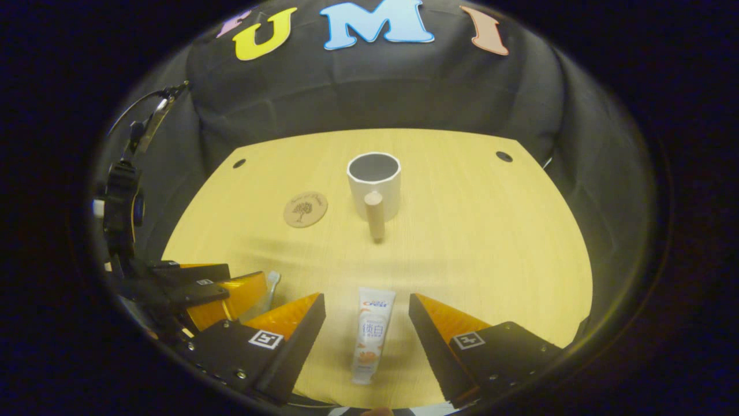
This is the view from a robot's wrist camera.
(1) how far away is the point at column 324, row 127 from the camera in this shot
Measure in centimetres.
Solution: About 61.0 cm.
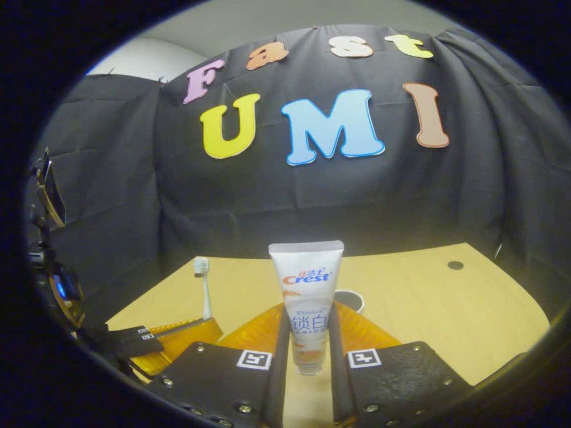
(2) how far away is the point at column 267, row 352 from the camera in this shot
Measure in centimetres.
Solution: About 7.1 cm.
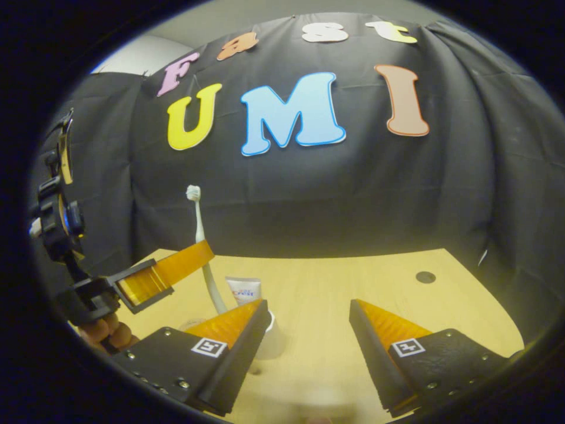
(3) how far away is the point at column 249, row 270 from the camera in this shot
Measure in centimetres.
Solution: About 50.2 cm.
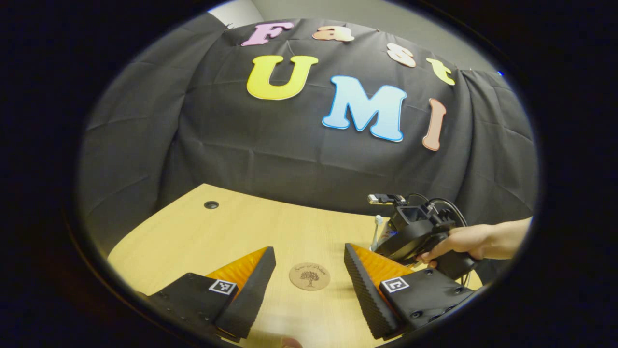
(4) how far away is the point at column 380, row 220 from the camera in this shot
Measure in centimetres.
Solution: About 31.8 cm.
